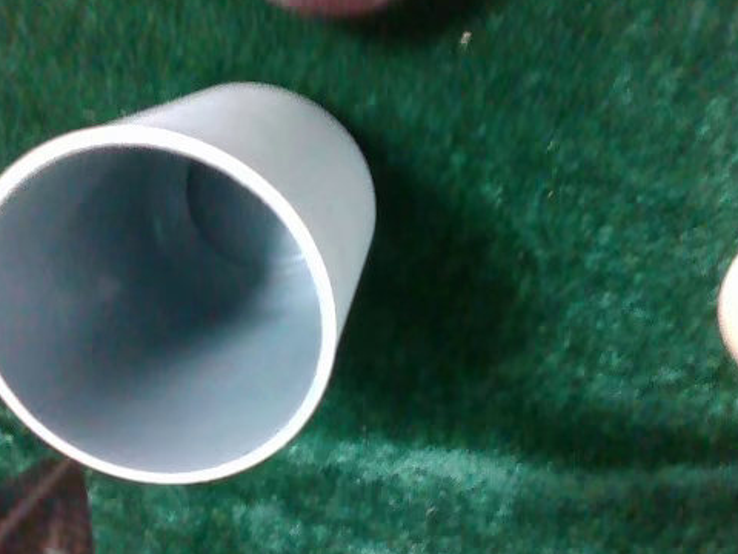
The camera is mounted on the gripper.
Relative to the camera, is the spot at (359, 391) farther off than the spot at (77, 419)? Return a boolean.
True
Is the spot at (48, 196) further away from the camera than the spot at (322, 51)? Return a boolean.
False
Camera distance of the spot at (529, 248)? No need to be exact.
0.27 m.
How far off is the spot at (485, 356) from whoever took this picture? No need to be exact.
0.29 m.
Can you tell how far the spot at (305, 413) is from the camera? No need to be exact.
0.18 m.
need distance the spot at (322, 51) to the spot at (529, 248)
No need to be exact.
0.08 m.
